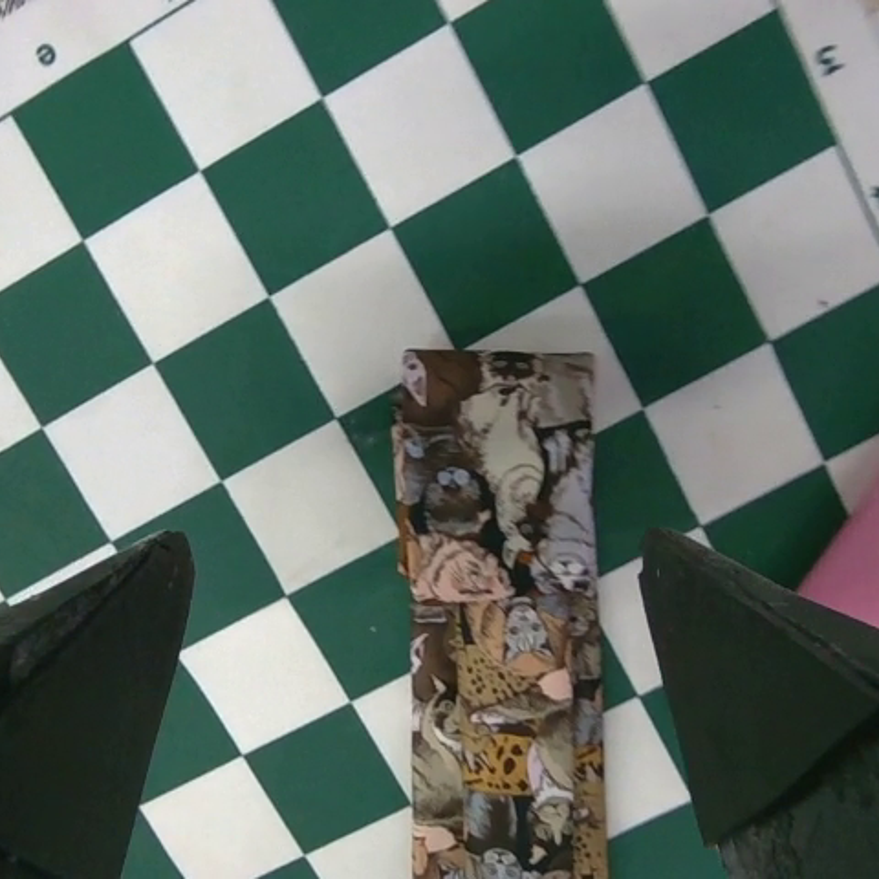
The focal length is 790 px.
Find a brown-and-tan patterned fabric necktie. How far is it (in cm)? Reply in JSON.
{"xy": [493, 416], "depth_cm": 18.0}
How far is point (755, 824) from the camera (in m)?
0.099
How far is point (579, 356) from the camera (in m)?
0.188
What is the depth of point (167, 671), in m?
0.136
